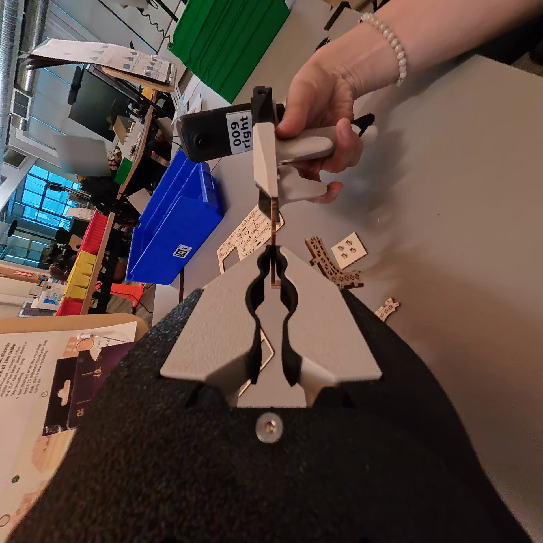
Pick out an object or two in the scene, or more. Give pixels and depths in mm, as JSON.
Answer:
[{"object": "cut-out sheet", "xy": [247, 238], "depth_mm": 410}, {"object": "grey table", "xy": [440, 293], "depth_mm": 184}]

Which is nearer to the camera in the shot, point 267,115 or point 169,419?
point 169,419

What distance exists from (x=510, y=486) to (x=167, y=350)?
0.686 ft

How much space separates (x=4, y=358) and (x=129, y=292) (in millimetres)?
3225

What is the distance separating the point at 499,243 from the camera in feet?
0.552

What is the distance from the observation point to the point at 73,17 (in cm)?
468.0

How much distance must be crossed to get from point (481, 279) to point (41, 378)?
51.4 centimetres

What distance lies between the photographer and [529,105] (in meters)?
0.179

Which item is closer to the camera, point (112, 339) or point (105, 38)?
point (112, 339)

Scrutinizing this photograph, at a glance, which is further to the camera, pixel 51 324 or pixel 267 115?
pixel 51 324

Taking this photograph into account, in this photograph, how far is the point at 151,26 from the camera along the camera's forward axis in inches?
186.13

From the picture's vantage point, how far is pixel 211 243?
1.677 feet

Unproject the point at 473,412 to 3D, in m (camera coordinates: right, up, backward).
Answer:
(0.135, -0.094, -0.152)

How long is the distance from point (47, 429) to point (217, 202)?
17.52 inches

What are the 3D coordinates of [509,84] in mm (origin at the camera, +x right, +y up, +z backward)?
(201, 158, -192)

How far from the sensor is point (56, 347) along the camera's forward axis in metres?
0.340

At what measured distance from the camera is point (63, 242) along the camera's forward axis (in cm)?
397.7

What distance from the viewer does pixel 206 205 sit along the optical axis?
0.463 metres
